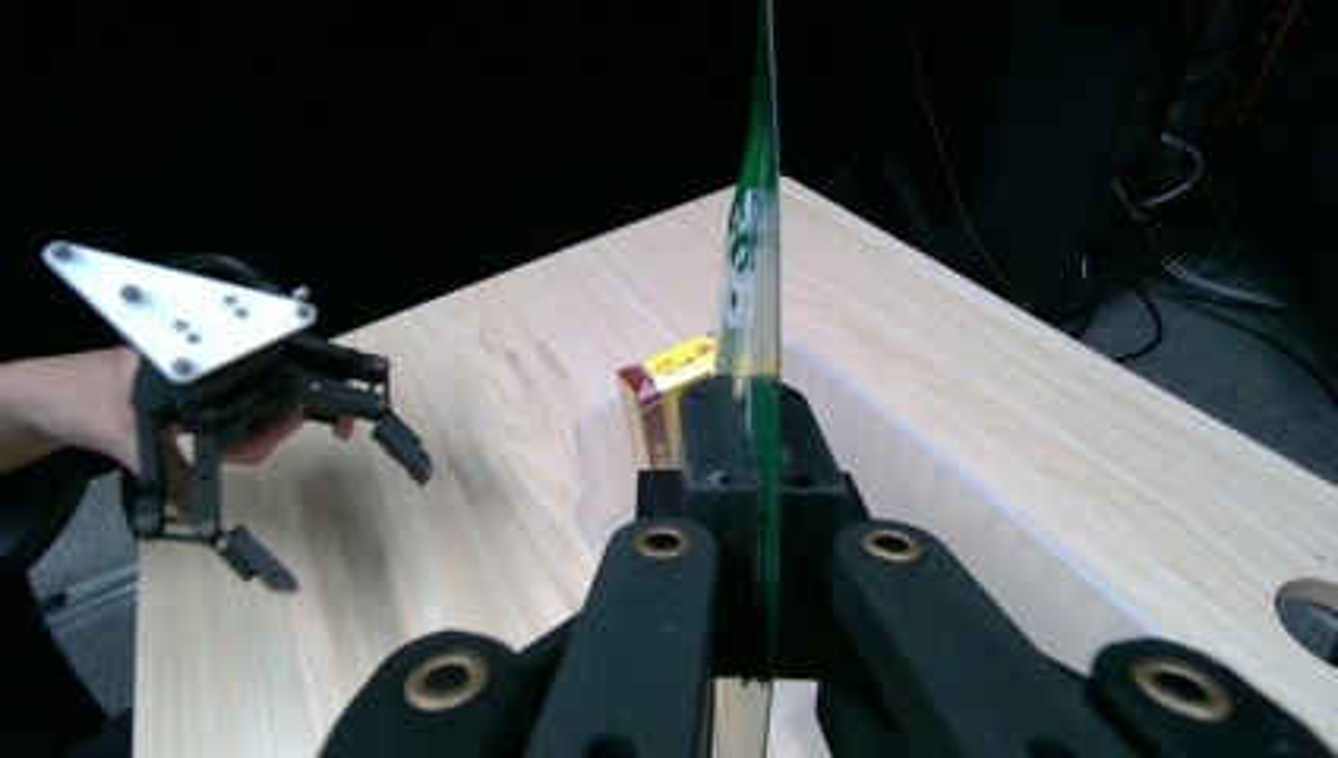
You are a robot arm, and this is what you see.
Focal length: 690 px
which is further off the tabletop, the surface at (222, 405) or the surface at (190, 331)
The surface at (190, 331)
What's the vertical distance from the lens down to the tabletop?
0.334 m
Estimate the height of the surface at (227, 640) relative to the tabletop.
0.000 m
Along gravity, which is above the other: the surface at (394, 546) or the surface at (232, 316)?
The surface at (232, 316)
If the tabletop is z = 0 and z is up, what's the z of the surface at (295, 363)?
0.119 m
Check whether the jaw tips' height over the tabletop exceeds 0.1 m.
Yes
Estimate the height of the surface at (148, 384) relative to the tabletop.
0.144 m
